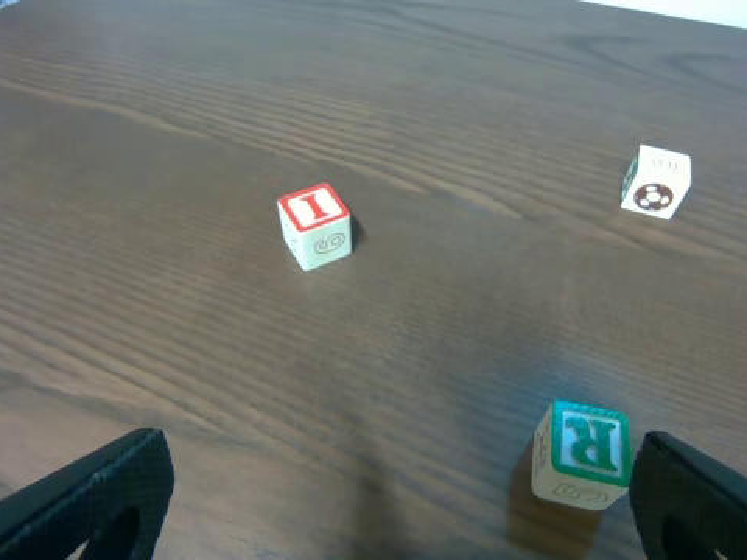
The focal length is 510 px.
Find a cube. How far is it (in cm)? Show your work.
Pixel: (659, 178)
Edge pixels: (649, 215), (665, 150)
Apparent size = √((665 - 649)² + (215 - 150)²) = 67 px
Actual size ≈ 4.0 cm
Depth = focal length · actual size / apparent size = 510 · 4.0 / 67 = 30.4 cm
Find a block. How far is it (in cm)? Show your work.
Pixel: (582, 453)
Edge pixels: (573, 506), (591, 407)
Apparent size = √((591 - 573)² + (506 - 407)²) = 101 px
Actual size ≈ 4.0 cm
Depth = focal length · actual size / apparent size = 510 · 4.0 / 101 = 20.2 cm
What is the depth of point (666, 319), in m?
0.26
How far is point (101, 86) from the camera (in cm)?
39.5
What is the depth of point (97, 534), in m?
0.08
